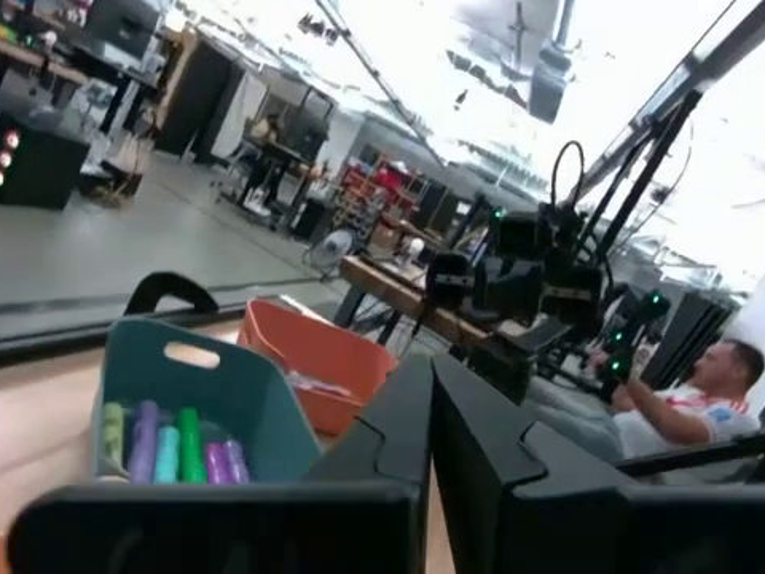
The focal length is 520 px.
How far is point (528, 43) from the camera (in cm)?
476.5
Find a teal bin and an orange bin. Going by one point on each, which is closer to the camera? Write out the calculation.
Teal bin: pixel (223, 381), depth ≈ 45.8 cm
Orange bin: pixel (316, 349), depth ≈ 62.0 cm
Compare the depths: 45.8 < 62.0
Closer to the camera: teal bin
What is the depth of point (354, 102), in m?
5.287
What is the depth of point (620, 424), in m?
2.196
